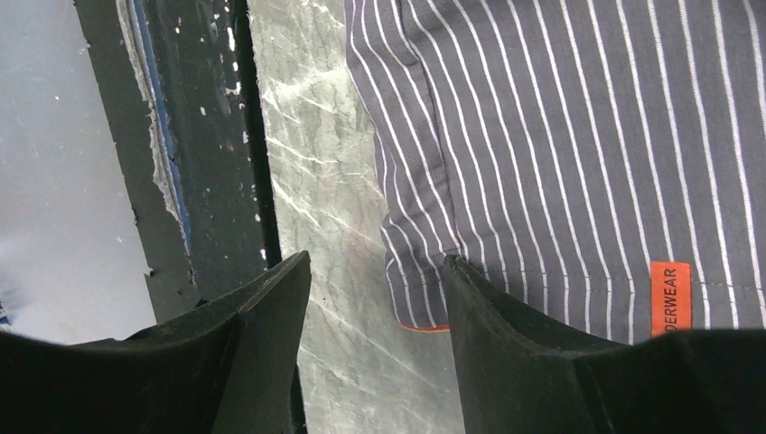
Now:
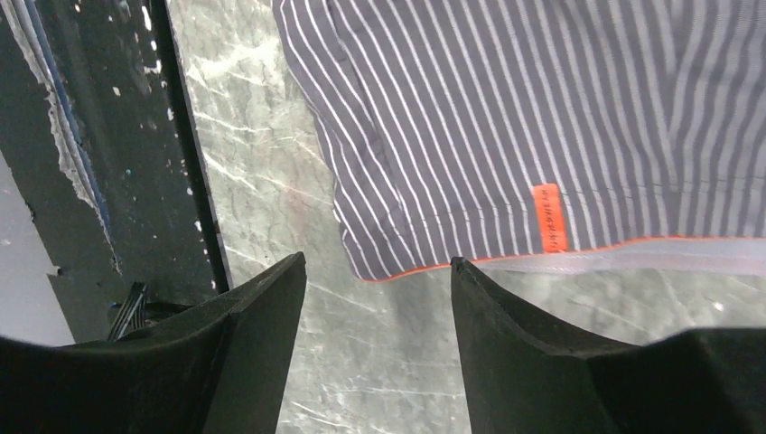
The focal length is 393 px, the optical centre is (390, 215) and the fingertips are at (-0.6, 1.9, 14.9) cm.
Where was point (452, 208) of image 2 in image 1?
[527, 266]
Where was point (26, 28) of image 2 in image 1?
[139, 49]
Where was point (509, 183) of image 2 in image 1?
[615, 250]
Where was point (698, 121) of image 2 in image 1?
out of view
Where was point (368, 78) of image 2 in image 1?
[441, 87]
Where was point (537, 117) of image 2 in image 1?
[679, 166]
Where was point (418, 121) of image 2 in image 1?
[499, 148]
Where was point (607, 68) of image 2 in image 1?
out of view
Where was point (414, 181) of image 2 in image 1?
[480, 223]
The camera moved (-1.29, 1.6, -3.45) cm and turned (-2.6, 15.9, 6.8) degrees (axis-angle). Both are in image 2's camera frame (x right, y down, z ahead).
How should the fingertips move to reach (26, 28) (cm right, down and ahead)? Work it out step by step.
Same point in image 1: (139, 49)
Lens distortion: small
Without the rotation = (139, 49) rotated by (2.6, -15.9, -6.8) degrees = (-91, 25)
Disparity in x = -91 − 26 = -117 px
Pixels from centre = -91 − 390 = -481 px
Depth = (focal length × move right − pixels from centre × move ahead) ÷ disparity = (393 × (-1.29) − (-481) × (-3.45)) ÷ (-117) = (-506.97 − 1659.45) ÷ (-117) = -2166.42 ÷ (-117) = 18.5 cm
Right of the camera ≈ -17.3 cm
Down from the camera ≈ -8.9 cm
Offset = (right, down, depth) − fingertips = (-17.3, -8.9, 18.5) − (-0.6, 1.9, 14.9) = (-16.7, -10.8, 3.6) cm
Between the fingers? no
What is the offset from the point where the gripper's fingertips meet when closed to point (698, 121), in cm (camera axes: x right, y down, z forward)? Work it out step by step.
Same point in image 1: out of view, so can't triangulate
Estimated depth ≈ 15.2 cm
Right of the camera ≈ 12.1 cm
Down from the camera ≈ -3.7 cm
Offset = (right, down, depth) − fingertips = (12.1, -3.7, 15.2) − (-0.6, 1.9, 14.9) = (12.7, -5.6, 0.3) cm
Between the fingers? no
